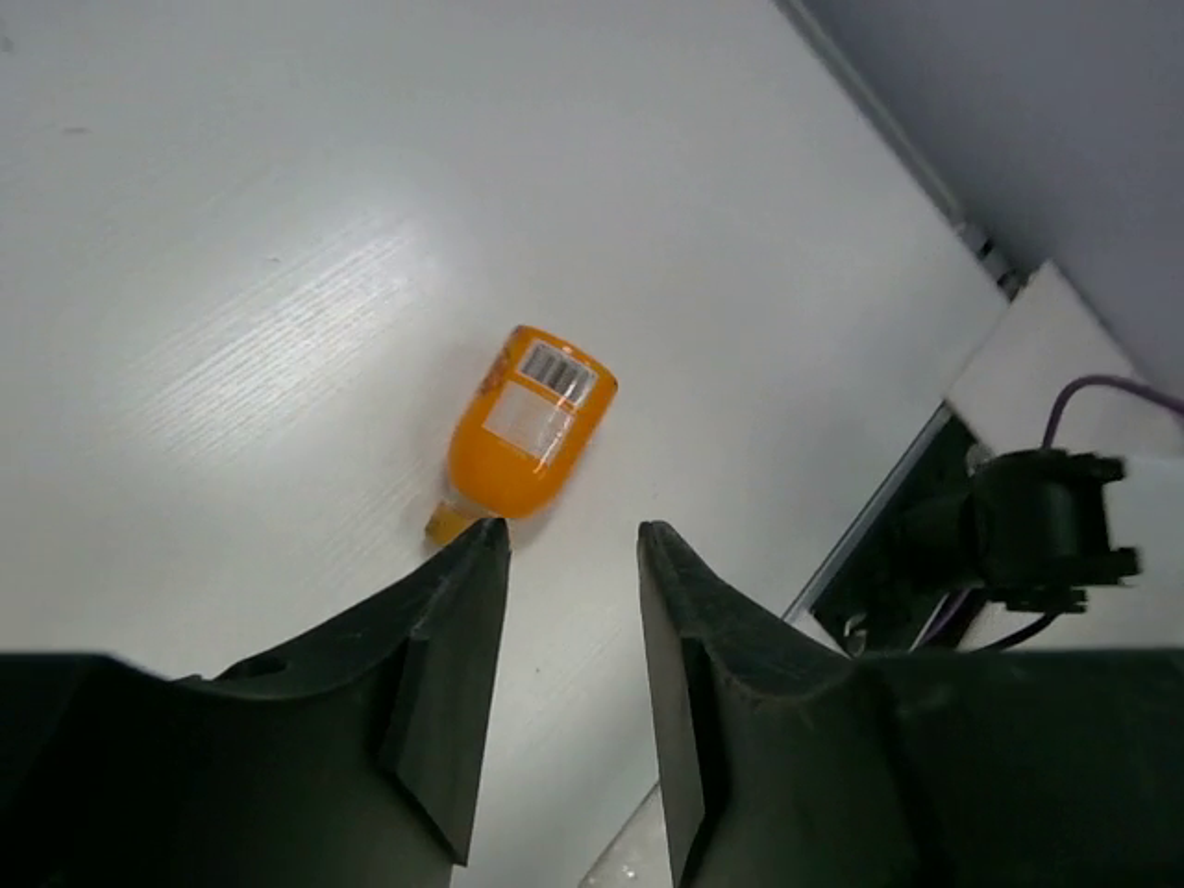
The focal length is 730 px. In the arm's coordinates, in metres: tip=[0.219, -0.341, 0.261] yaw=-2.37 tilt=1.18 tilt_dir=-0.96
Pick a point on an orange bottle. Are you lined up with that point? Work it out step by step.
Orange bottle: pixel (528, 426)
Going straight down, the gripper lands at: (409, 600)
Offset right in the image: about 0.042 m
Offset up in the image: about 0.079 m
Image right, in the arm's axes = (cos(yaw), sin(yaw)) = (cos(-2.37), sin(-2.37)) = (-0.717, -0.697)
Image up, in the arm's axes = (-sin(yaw), cos(yaw)) = (0.697, -0.717)
Move = offset right * image right + offset up * image up = 0.042 * (-0.717, -0.697) + 0.079 * (0.697, -0.717) = (0.025, -0.086) m
Target = tip + move = (0.219, -0.341) + (0.025, -0.086) = (0.244, -0.427) m
Length of the move = sqrt(0.025^2 + (-0.086)^2) = 0.090 m
Lined up (within 0.02 m)? 0.090 >= 0.02, so no
